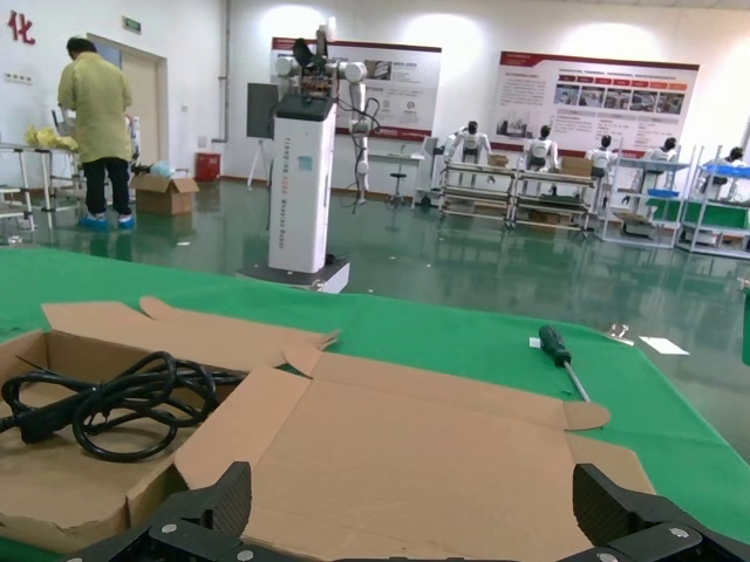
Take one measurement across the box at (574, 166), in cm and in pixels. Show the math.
Actual span ≈ 35.5 cm
Opposite edges: (562, 165), (591, 168)
Apparent span = sqrt((591 - 562)^2 + (168 - 165)^2) = 29 px
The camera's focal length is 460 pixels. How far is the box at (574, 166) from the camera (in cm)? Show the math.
Depth = focal length * actual span / apparent span = 460 * 35.5 / 29 = 563.1 cm
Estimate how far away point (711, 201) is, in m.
5.08
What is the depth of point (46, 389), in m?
0.45
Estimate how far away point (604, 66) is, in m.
5.92
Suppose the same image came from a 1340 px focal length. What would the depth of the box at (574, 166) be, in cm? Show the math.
Depth = focal length * actual span / apparent span = 1340 * 35.5 / 29 = 1640.3 cm
